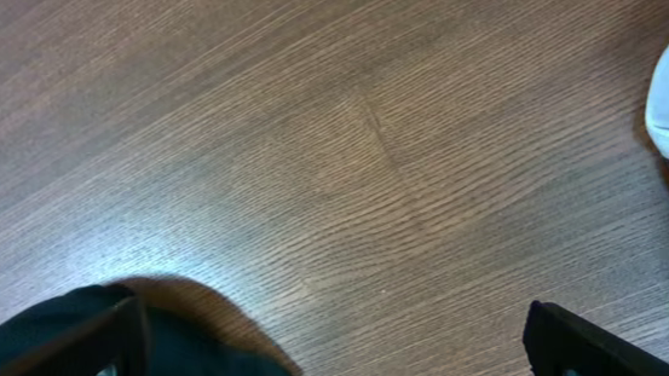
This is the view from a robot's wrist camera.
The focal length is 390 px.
In terms of distance to the camera, between point <213, 370> and point <74, 231> the larger belongs to point <74, 231>.
The distance from point <96, 336> to point <365, 204> is 163 millimetres.
Point <430, 285> sits 213 millimetres from the camera.
Point <365, 204> sits 225 millimetres from the camera.
The photo places point <96, 336> at a depth of 76 millimetres.
Taking depth into account, point <74, 231> and point <430, 285> are 237 millimetres apart.
Point <390, 233> sits 220 millimetres from the camera.
